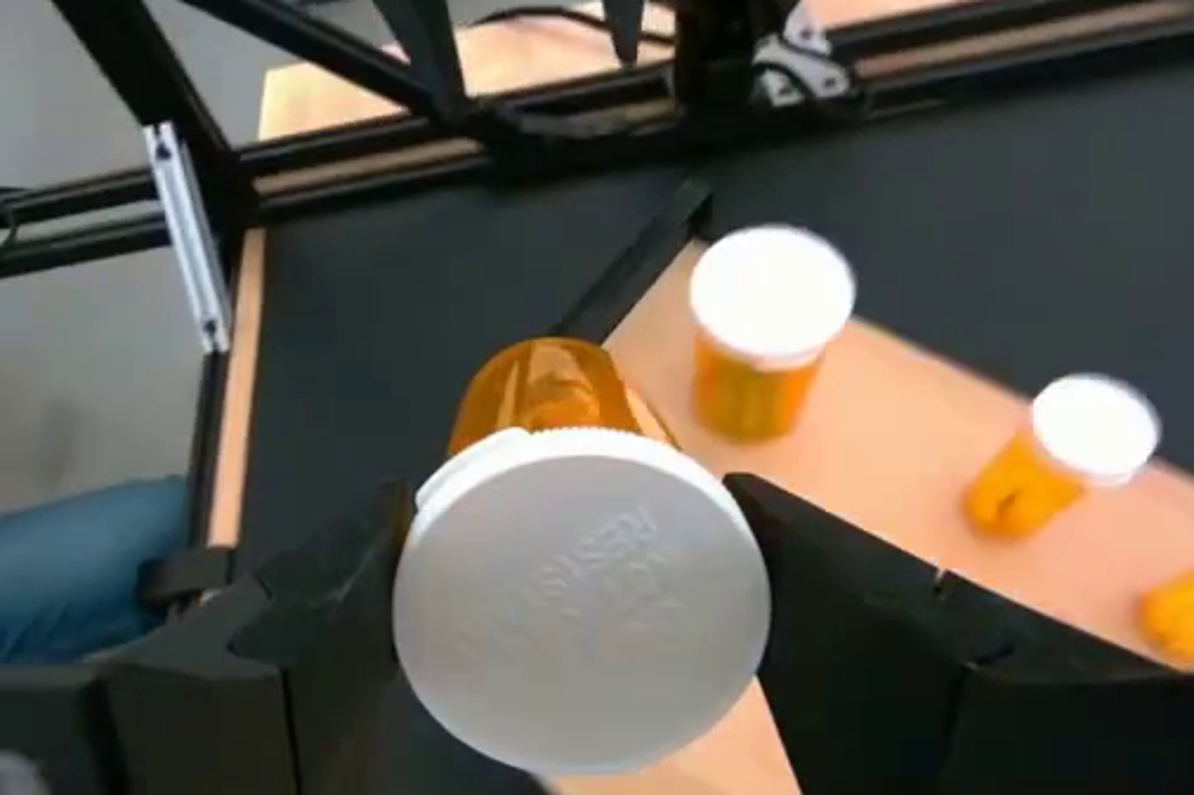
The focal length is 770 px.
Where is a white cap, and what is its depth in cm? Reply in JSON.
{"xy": [584, 595], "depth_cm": 8.8}
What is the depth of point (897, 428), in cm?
26.1
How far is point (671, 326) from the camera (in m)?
0.297
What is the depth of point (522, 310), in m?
0.492
